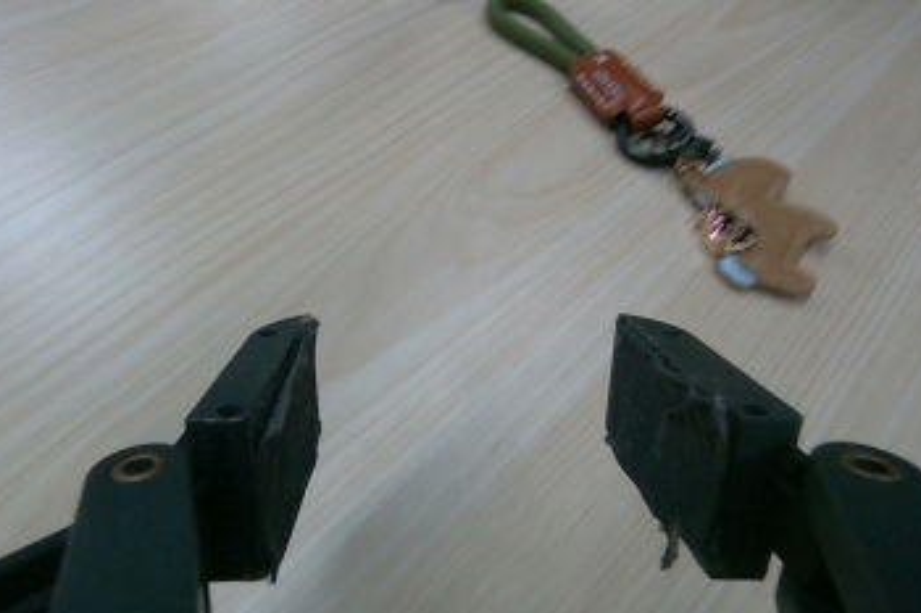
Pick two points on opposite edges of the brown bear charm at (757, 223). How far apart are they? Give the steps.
Real span ≈ 3.4 cm
Endpoints: (705, 244), (799, 207)
Span in pixels = √((799 - 705)² + (244 - 207)²) = 101 px
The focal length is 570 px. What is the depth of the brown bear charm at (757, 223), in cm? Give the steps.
Depth = focal length · real span / span in pixels = 570 · 3.4 / 101 = 19.2 cm
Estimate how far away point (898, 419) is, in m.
0.153
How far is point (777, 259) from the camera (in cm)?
17.6
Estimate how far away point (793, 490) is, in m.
0.066
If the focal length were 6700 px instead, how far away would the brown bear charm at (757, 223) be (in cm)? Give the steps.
Depth = focal length · real span / span in pixels = 6700 · 3.4 / 101 = 225.5 cm
